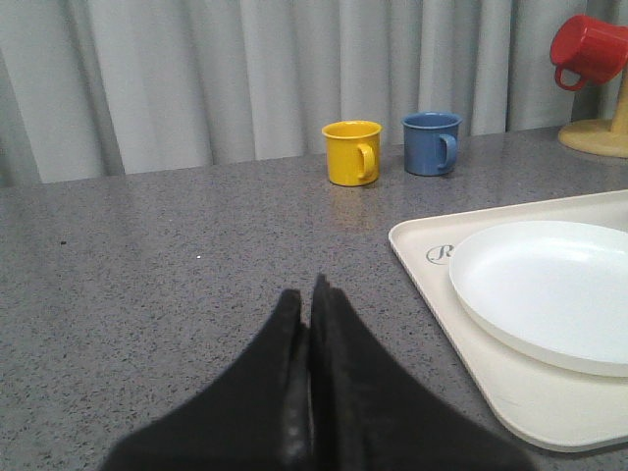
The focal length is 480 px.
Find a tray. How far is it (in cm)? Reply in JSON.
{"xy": [561, 409], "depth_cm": 28.5}
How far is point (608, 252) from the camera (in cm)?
42.1
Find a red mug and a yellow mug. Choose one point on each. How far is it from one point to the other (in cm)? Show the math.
Red mug: pixel (590, 46), depth ≈ 60.8 cm
Yellow mug: pixel (351, 139), depth ≈ 59.2 cm
Difference across the image ≈ 32.2 cm
Depth difference = 60.8 − 59.2 = 1.6 cm
Total distance = √(difference across the image² + depth difference²) = √(32.2² + 1.6²) = 32.2 cm
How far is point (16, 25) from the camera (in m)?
0.626
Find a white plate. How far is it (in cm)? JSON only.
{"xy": [542, 284], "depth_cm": 39.7}
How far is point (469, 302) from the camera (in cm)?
37.8
